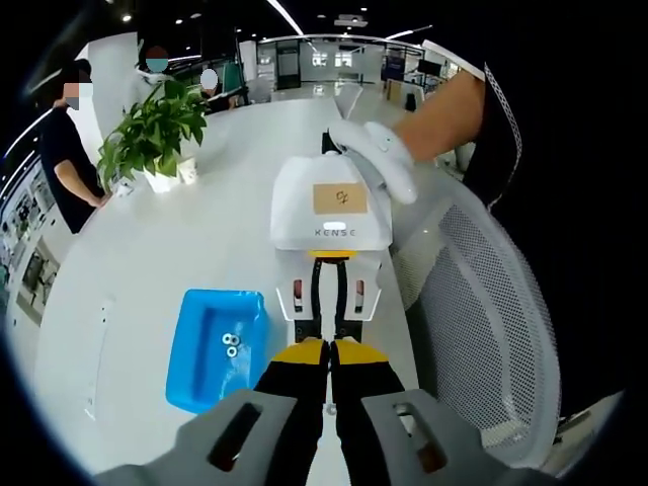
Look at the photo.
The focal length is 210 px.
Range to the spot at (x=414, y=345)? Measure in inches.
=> 11.4 inches
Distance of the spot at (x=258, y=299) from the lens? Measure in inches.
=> 9.9 inches
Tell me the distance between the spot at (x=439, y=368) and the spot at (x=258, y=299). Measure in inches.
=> 10.3 inches
